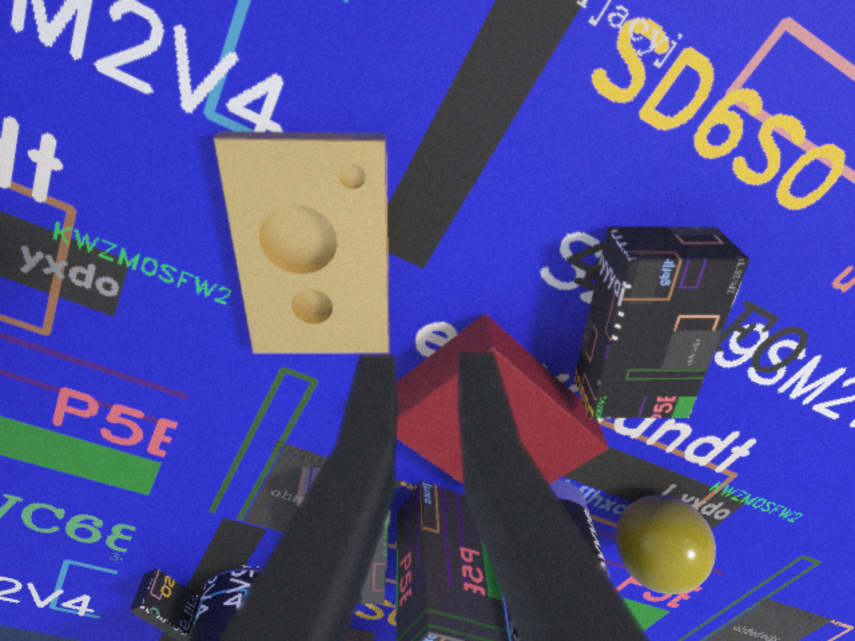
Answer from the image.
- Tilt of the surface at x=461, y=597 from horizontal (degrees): 90
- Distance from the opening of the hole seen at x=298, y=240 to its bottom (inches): 0.3
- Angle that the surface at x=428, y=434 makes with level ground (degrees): 0
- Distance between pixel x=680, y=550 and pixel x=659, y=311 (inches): 6.3
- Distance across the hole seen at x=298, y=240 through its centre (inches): 1.3
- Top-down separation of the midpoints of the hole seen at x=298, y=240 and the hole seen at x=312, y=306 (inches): 1.3
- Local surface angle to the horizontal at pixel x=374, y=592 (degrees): 0
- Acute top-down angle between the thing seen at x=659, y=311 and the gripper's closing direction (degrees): 88
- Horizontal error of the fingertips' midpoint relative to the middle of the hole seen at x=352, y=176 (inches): 1.1
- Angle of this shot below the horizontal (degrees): 55
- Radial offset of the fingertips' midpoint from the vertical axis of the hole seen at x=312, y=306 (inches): 3.5
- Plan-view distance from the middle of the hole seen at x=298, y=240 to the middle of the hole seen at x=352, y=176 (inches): 1.5
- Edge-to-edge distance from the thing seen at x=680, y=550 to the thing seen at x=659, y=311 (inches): 3.2
